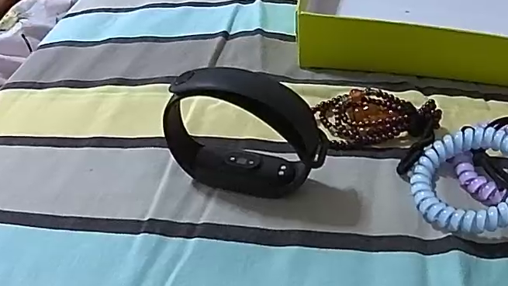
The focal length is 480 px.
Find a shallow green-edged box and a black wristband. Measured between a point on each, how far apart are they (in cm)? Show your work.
Shallow green-edged box: pixel (411, 7), depth ≈ 30.9 cm
Black wristband: pixel (243, 172), depth ≈ 19.6 cm
Difference in the image plane ≈ 15.6 cm
Depth difference = 30.9 - 19.6 = 11.3 cm
Total distance = √(difference in the image plane² + depth difference²) = √(15.6² + 11.3²) = 19.3 cm
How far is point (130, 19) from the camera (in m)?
0.32
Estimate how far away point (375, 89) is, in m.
0.23
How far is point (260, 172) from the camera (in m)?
0.20
